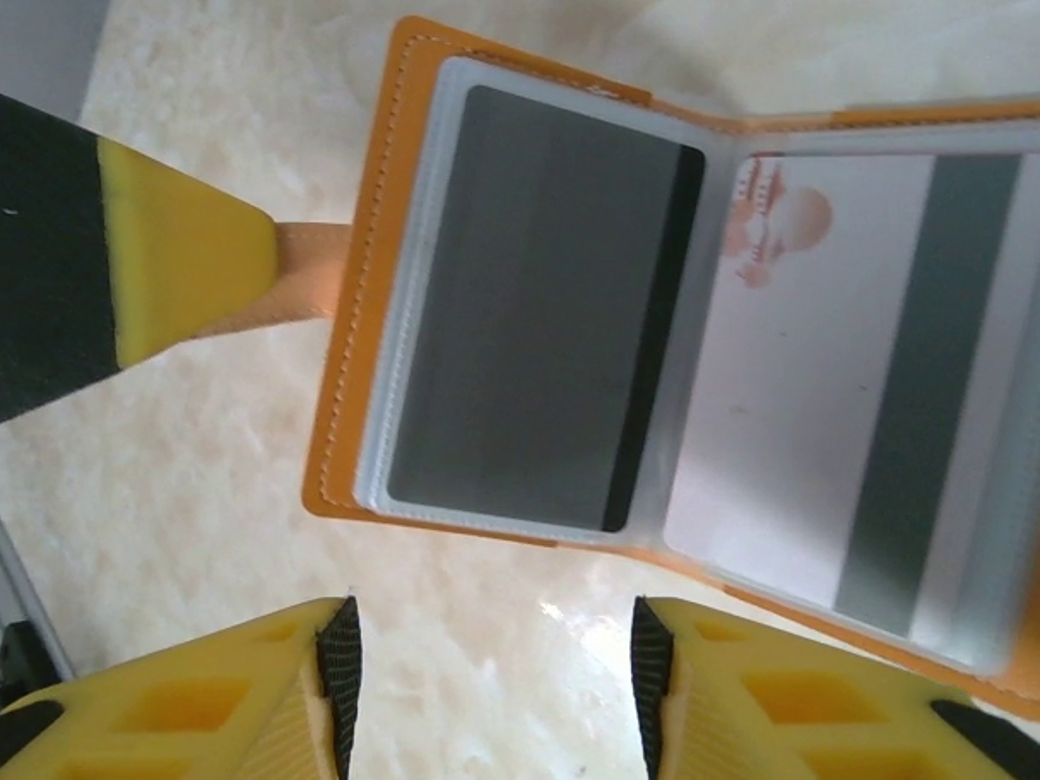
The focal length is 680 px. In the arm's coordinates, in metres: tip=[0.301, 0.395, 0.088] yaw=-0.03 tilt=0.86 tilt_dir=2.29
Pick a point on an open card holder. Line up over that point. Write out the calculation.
Open card holder: at (361, 353)
Spot straight below the gripper: (693, 570)
Error right in the picture ≈ -0.043 m
Error up in the picture ≈ 0.046 m
Picture right, in the arm's axes = (cos(yaw), sin(yaw)) = (cos(-0.03), sin(-0.03)) = (1.000, -0.030)
Picture up, in the arm's axes = (-sin(yaw), cos(yaw)) = (0.030, 1.000)
Move = error right * picture right + error up * picture up = -0.043 * (1.000, -0.030) + 0.046 * (0.030, 1.000) = (-0.042, 0.047) m
Goal = tip + move = (0.301, 0.395) + (-0.042, 0.047) = (0.259, 0.442) m
Length of the move = sqrt((-0.042)^2 + 0.047^2) = 0.063 m
Lined up already (within 0.02 m)? 0.063 >= 0.02, so no
